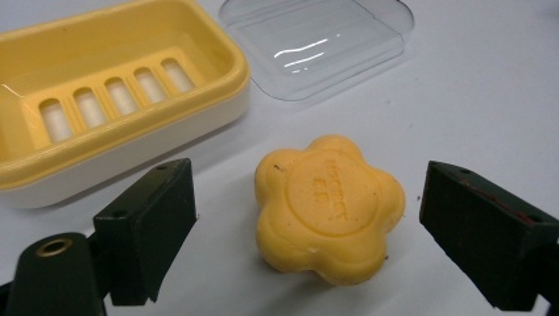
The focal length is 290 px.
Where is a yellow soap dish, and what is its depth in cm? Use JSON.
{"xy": [104, 99], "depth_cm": 16.2}
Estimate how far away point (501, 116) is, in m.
0.190
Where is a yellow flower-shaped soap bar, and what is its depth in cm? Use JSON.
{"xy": [330, 208], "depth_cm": 10.7}
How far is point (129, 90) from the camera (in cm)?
16.7
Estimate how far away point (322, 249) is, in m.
0.102
